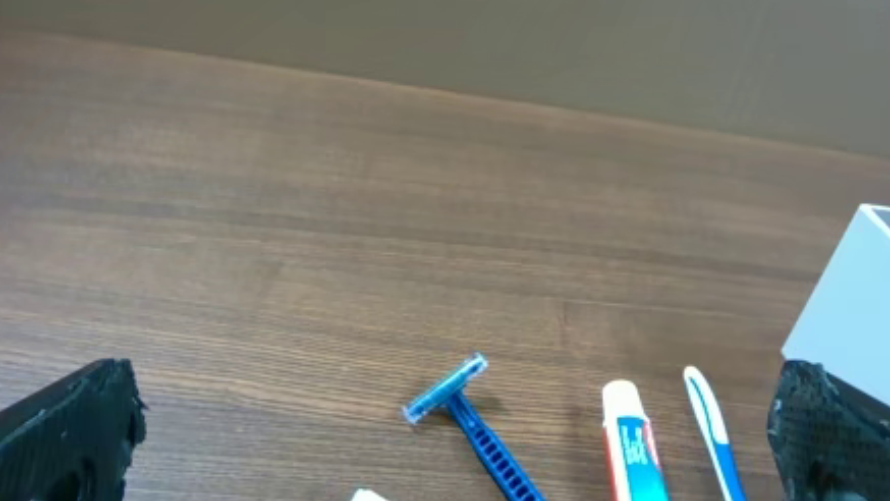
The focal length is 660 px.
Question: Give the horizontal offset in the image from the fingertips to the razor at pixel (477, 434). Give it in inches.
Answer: right: 0.3 inches

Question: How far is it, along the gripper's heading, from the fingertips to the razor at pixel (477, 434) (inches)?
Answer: 5.3 inches

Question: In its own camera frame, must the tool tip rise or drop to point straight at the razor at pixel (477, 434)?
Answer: down

